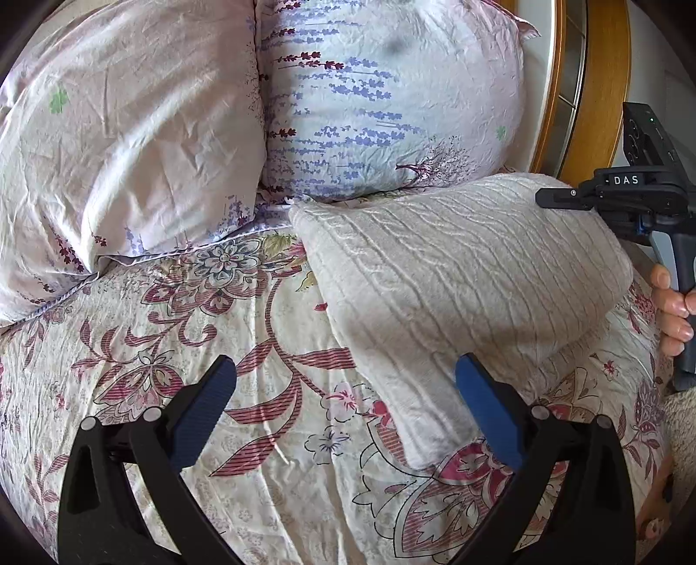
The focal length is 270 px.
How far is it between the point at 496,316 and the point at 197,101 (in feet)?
0.88

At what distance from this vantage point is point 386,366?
0.13 meters

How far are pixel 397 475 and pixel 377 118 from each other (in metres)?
0.30

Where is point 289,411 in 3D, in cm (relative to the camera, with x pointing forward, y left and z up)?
(14.1, 3.3, -7.4)

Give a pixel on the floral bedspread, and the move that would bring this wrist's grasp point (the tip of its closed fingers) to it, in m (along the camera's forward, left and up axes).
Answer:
(218,348), offset (0.039, 0.091, -0.011)

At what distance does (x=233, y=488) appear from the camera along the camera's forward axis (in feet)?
0.32

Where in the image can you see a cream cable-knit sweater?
[457, 278]

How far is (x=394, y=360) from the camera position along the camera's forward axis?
128mm

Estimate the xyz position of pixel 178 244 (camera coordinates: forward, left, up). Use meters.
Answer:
(0.223, 0.165, 0.039)

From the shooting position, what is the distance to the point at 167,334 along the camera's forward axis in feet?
0.56

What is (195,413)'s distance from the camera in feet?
0.23

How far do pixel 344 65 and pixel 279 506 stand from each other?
34.4cm

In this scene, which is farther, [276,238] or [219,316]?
[276,238]

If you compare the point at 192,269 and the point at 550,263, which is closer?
the point at 550,263

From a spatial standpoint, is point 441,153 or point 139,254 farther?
point 441,153

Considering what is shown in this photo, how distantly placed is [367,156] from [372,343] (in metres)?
0.22

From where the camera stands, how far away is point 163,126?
0.15 meters

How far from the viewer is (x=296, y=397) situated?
0.486 feet

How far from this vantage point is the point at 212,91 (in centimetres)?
15.9
